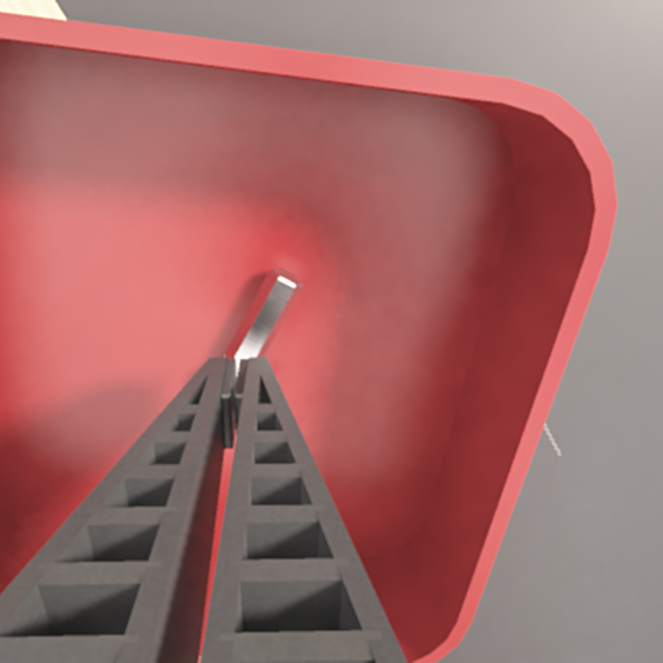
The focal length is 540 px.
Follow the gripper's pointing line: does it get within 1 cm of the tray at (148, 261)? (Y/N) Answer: N.
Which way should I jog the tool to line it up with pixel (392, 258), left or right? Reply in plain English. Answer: For alignment with pixel (392, 258), the direction of travel is right.
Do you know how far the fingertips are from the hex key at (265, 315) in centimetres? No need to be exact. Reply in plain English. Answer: The hex key at (265, 315) lies roughly 2 cm from the fingertips.
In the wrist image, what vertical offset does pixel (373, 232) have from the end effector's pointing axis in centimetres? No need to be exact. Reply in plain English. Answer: The up/down offset of pixel (373, 232) from the tool axis, in the gripper frame, is 3 cm up.
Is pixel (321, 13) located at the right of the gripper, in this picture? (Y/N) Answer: Y.
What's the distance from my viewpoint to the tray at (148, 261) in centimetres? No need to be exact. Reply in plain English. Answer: Along the camera's viewing axis, the tray at (148, 261) is 13 cm out.
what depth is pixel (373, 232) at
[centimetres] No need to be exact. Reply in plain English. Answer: Pixel (373, 232) is at a depth of 13 cm.
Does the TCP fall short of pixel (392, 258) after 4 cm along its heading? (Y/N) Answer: N.
